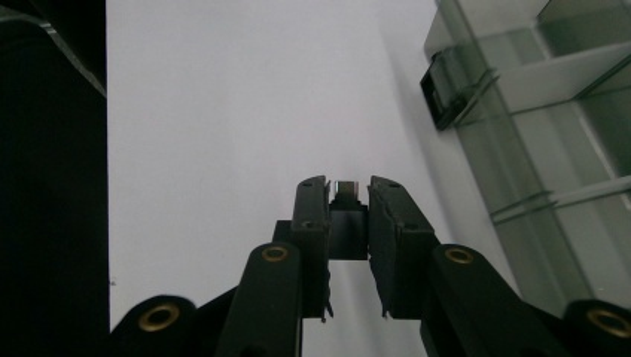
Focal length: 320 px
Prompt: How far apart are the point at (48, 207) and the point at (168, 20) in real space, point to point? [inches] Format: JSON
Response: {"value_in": 4.8}

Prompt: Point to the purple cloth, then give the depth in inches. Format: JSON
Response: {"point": null, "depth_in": null}

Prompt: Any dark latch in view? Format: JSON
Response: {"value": true}

